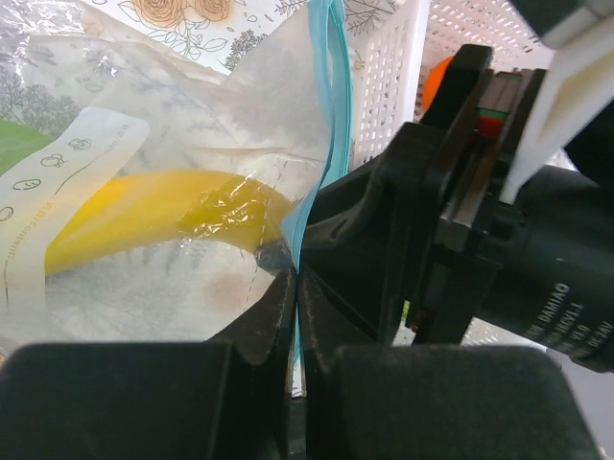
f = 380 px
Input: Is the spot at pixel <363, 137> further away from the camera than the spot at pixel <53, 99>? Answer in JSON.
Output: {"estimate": true}
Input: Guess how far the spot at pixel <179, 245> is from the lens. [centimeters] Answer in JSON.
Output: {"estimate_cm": 31.1}
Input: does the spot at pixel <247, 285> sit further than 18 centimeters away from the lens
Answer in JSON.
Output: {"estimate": true}
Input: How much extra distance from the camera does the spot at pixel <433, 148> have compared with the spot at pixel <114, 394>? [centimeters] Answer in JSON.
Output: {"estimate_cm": 6.0}
